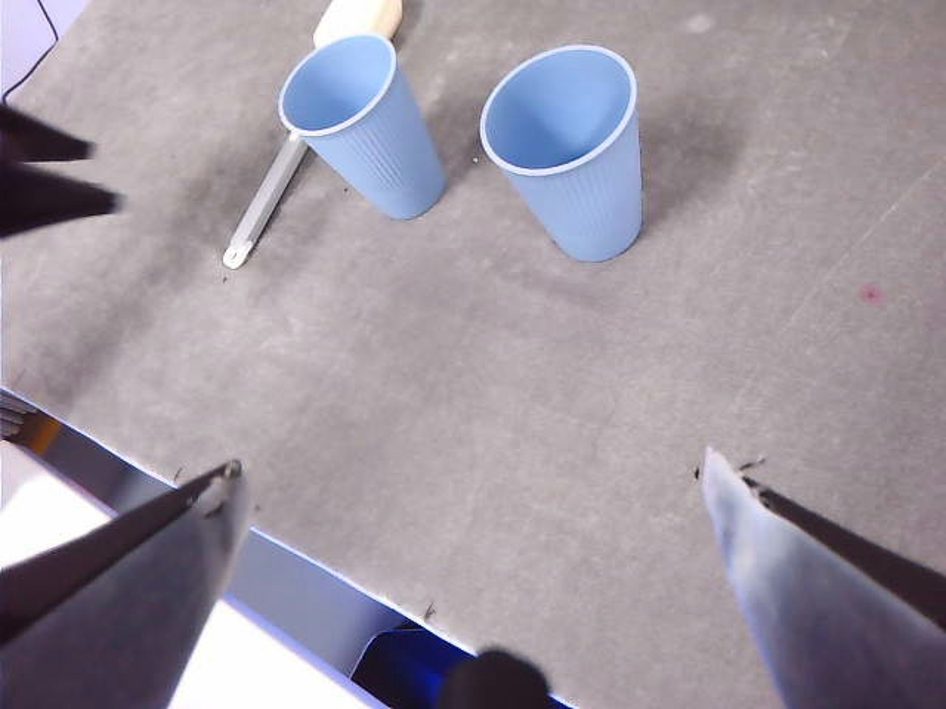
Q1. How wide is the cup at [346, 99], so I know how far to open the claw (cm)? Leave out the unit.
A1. 6.9

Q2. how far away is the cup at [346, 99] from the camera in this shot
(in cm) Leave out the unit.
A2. 45.6

